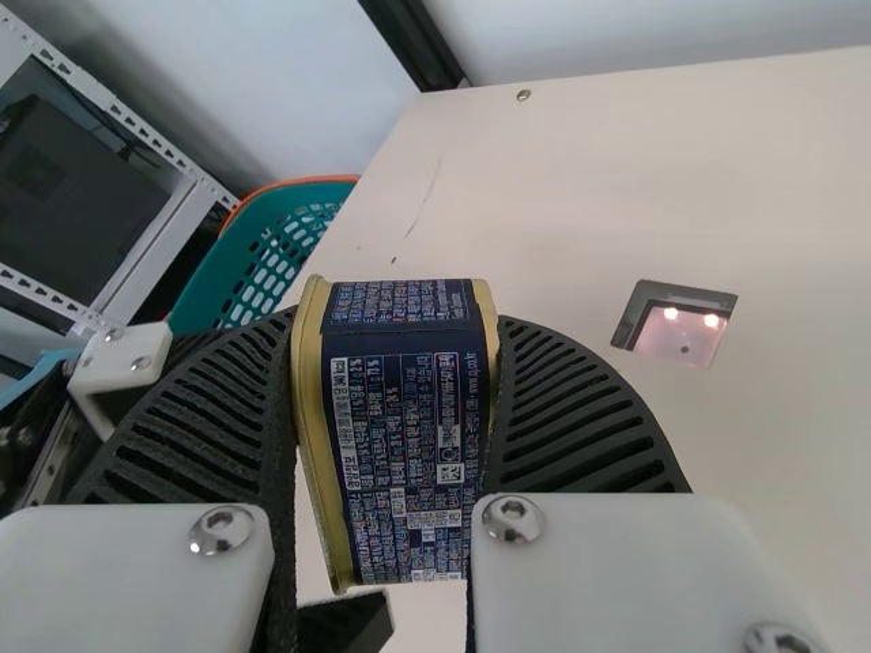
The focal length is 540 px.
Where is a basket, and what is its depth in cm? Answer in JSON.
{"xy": [259, 255], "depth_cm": 85.6}
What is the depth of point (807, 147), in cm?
33.9
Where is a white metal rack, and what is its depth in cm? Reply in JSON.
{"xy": [198, 191], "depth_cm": 119.2}
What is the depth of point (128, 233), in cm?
114.0
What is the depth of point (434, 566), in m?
0.14
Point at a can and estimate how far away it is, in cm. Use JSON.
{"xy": [395, 377], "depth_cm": 11.2}
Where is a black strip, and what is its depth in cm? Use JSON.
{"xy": [413, 26], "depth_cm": 56.8}
